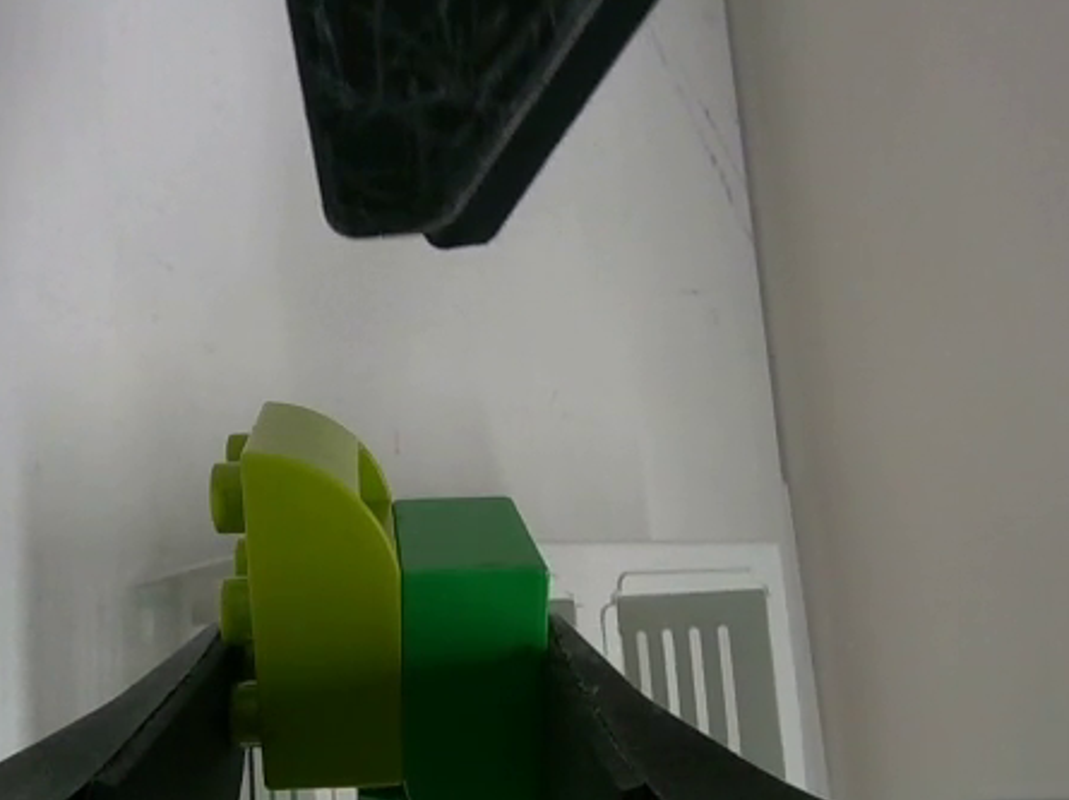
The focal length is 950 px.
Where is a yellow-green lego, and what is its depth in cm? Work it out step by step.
Position in the image: (311, 594)
Edge pixels: (295, 407), (326, 787)
Size in pixels = √((326 − 295)² + (787 − 407)²) = 381 px
Actual size ≈ 5.2 cm
Depth = focal length × actual size / size in pixels = 950 × 5.2 / 381 = 13.0 cm
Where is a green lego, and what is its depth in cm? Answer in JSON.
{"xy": [472, 565], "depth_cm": 12.3}
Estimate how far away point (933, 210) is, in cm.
51.7
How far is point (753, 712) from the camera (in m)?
0.325
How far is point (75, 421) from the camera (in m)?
0.327
